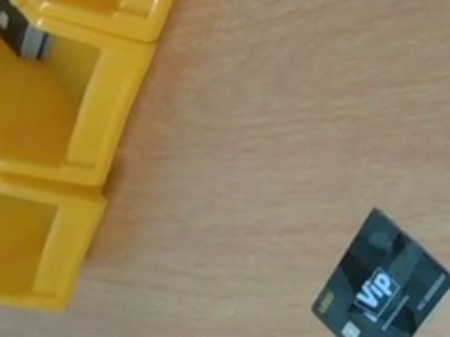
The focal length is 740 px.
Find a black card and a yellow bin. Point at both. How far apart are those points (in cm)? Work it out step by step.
Black card: pixel (386, 288), depth: about 38.4 cm
Yellow bin: pixel (14, 234), depth: about 56.9 cm
Offset across the image: about 25.7 cm
Depth offset = 56.9 - 38.4 = 18.5 cm
Total distance = sqrt(offset across the image^2 + depth offset^2) = sqrt(25.7^2 + 18.5^2) = 31.7 cm
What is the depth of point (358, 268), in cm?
39.3
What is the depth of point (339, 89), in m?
0.379
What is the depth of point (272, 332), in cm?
44.6
